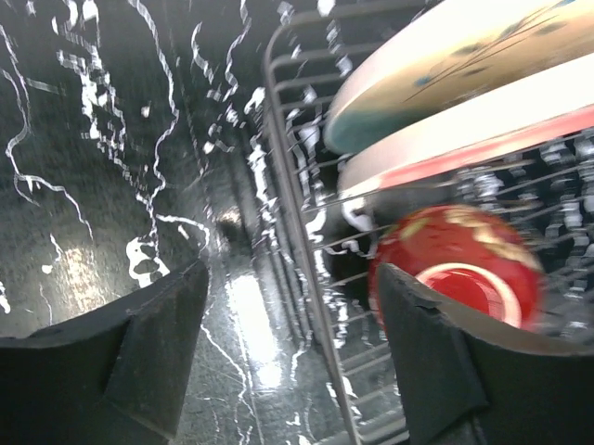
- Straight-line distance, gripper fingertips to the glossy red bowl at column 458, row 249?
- 11.2 centimeters
